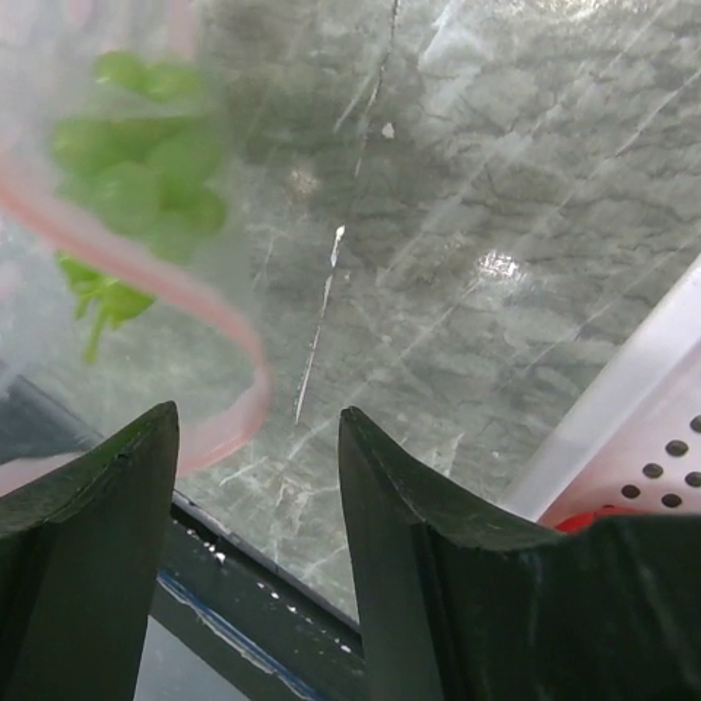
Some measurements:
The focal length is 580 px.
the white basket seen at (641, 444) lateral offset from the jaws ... 0.131 m right
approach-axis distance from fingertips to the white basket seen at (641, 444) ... 0.019 m
